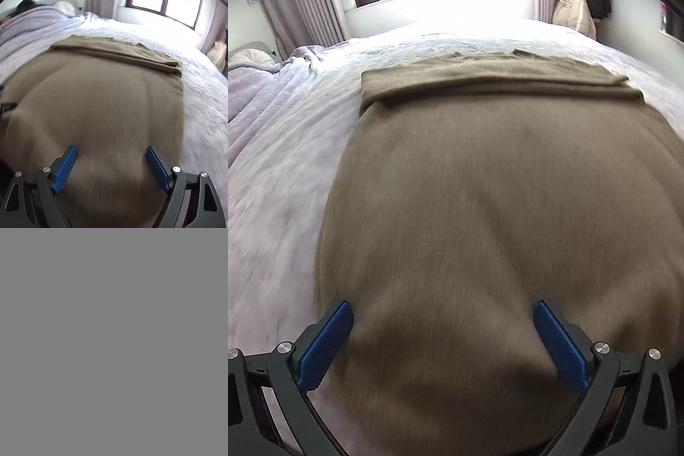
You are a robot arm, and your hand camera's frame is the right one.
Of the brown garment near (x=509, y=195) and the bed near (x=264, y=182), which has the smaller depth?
brown garment

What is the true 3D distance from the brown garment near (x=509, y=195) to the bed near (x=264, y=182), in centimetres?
21.6

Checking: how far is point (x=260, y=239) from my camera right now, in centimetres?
11.7

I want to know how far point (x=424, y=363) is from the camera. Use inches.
3.3

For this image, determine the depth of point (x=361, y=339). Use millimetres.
88

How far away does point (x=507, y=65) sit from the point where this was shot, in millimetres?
204

